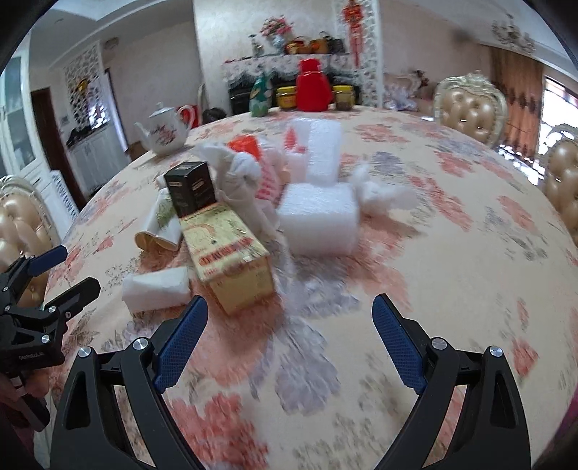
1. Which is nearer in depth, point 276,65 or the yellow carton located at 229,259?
the yellow carton located at 229,259
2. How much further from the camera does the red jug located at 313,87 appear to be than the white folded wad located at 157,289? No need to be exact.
57 cm
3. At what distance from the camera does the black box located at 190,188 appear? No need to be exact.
21 cm
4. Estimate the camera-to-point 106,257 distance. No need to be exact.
24 cm
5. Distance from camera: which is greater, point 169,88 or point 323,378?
point 169,88
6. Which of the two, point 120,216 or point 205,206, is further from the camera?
point 120,216
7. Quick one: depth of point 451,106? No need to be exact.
91 cm
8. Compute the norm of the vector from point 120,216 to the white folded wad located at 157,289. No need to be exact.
28 cm
